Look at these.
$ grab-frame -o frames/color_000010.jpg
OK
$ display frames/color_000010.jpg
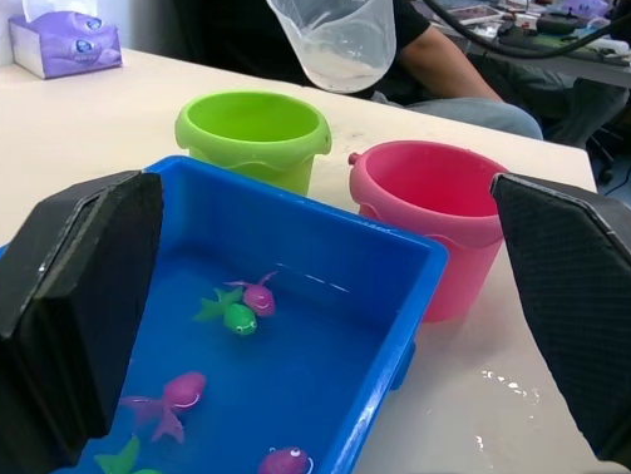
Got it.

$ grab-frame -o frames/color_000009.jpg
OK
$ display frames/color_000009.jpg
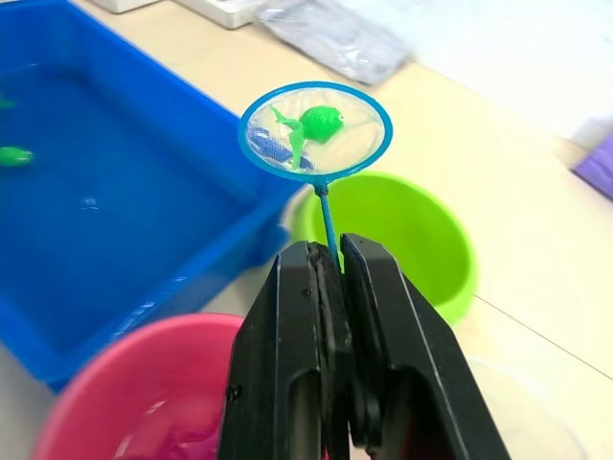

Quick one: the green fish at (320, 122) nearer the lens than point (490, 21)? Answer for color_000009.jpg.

Yep.

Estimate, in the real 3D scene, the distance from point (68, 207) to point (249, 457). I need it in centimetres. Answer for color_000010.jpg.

Around 19.5 cm.

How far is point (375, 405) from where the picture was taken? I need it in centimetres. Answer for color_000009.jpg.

Around 6.1 cm.

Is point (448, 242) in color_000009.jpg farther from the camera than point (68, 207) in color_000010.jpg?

Yep.

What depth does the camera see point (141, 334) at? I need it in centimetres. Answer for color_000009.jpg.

Around 16.1 cm.

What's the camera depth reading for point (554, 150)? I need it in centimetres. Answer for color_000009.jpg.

Around 58.1 cm.

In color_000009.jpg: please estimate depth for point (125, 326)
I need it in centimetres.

Around 16.9 cm.

